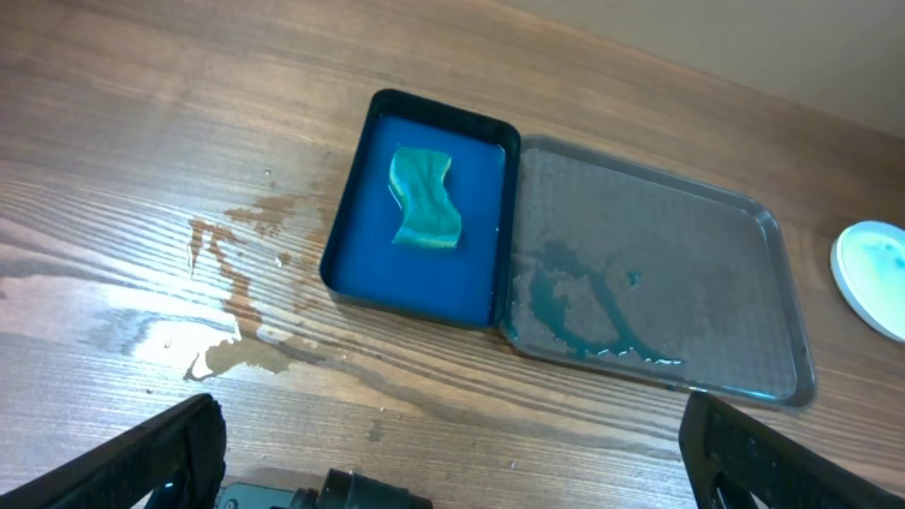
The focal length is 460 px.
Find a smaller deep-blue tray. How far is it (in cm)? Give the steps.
Location: (444, 284)
Edge pixels: (345, 189), (510, 228)
Size in pixels = √((510 - 345)² + (228 - 189)²) = 170 px
Actual size ≈ 18.9 cm
Depth = focal length × actual size / size in pixels = 460 × 18.9 / 170 = 51.1 cm
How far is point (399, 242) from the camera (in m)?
0.49
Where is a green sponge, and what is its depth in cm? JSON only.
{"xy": [431, 219], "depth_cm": 48.9}
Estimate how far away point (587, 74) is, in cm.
71.4
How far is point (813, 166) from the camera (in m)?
0.76
